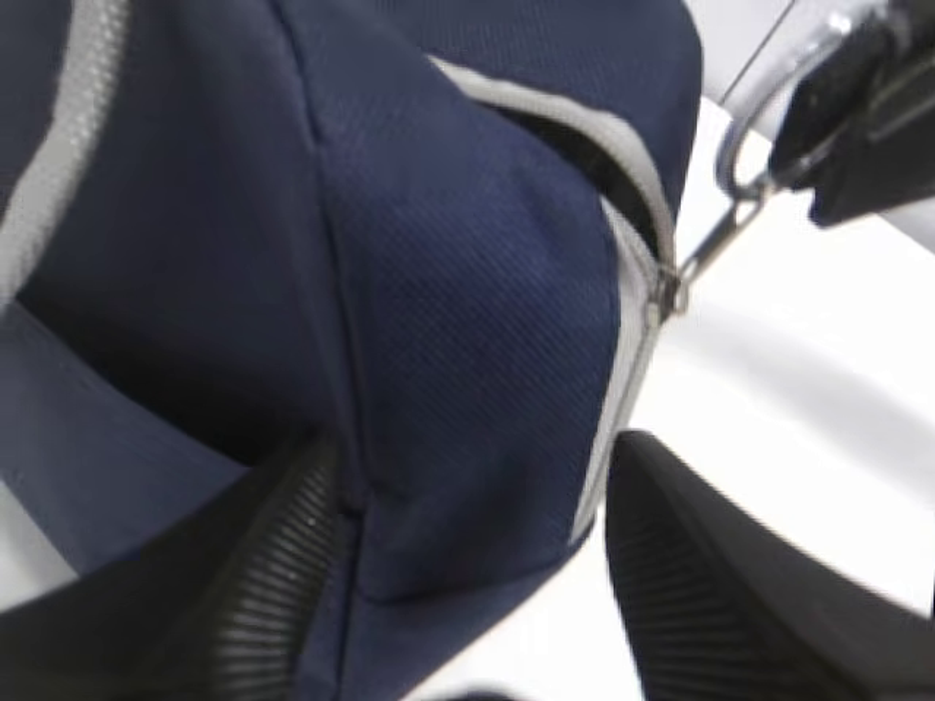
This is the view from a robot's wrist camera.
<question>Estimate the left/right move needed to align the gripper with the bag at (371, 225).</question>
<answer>1.6 centimeters left.</answer>
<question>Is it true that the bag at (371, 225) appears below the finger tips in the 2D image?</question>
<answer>No.</answer>
